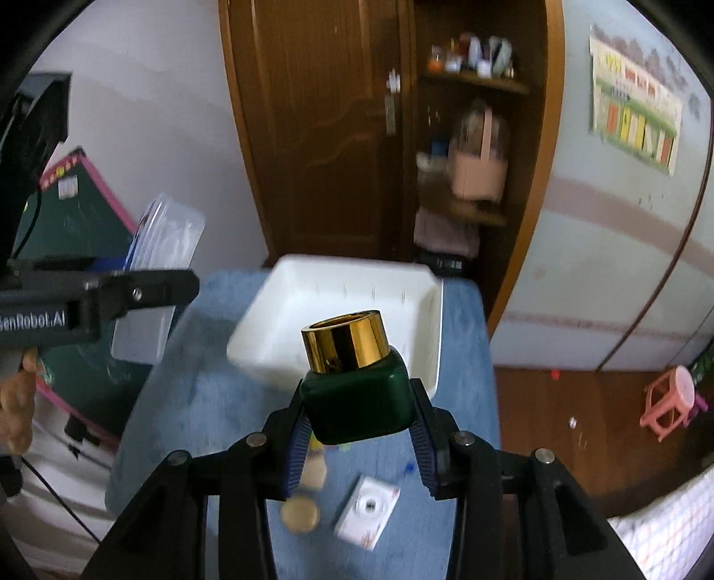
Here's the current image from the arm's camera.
the dark green bottle seen at (357, 401) camera range (millimeters)	86
the beige box seen at (314, 472) camera range (millimeters)	314
the point at (478, 281) camera range (millimeters)	1045
the round tan case seen at (299, 515) range from camera (millimeters)	279
